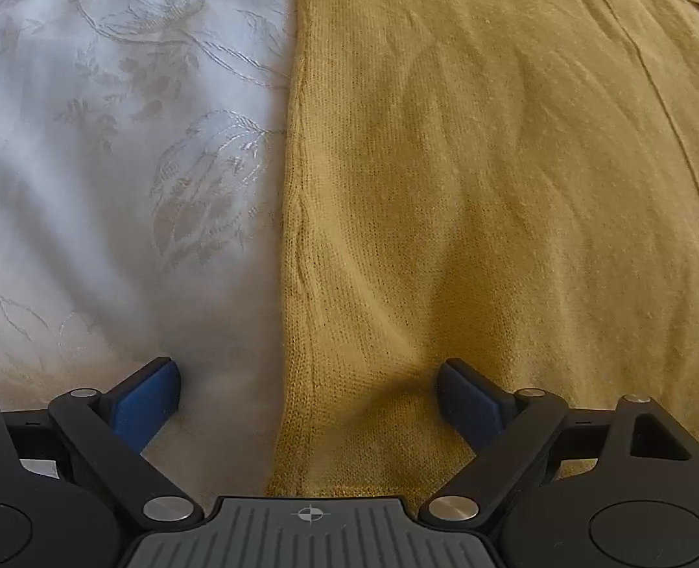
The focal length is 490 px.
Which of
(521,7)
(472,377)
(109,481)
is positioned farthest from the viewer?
(521,7)

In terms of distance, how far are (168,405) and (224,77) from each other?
0.400 ft

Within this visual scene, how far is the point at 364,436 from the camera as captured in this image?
136 mm

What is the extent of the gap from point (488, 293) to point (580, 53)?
15.1cm

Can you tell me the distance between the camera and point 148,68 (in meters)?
0.167

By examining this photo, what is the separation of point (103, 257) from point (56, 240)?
0.78 inches

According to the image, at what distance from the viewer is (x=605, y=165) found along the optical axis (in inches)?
7.22

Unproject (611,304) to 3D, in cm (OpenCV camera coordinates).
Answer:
(9.8, 0.9, 16.1)

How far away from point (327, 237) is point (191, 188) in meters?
0.048

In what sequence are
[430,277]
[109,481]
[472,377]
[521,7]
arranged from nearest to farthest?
[109,481] → [472,377] → [430,277] → [521,7]

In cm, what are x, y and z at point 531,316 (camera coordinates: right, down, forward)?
(6.0, 1.1, 15.2)

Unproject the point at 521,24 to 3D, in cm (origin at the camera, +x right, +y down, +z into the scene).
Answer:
(9.0, -12.9, 20.8)

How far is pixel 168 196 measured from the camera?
0.149 metres

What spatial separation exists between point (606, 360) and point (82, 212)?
189 millimetres

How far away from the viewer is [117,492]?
0.203ft

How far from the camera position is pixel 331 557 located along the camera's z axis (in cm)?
5.4

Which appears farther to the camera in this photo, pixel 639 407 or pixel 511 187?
pixel 511 187

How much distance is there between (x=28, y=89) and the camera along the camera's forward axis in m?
0.157

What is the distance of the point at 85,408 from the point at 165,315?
0.054 m

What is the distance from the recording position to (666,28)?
0.246 metres

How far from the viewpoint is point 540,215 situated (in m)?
0.167

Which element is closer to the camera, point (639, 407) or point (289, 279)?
point (639, 407)

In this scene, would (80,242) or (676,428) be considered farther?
(80,242)
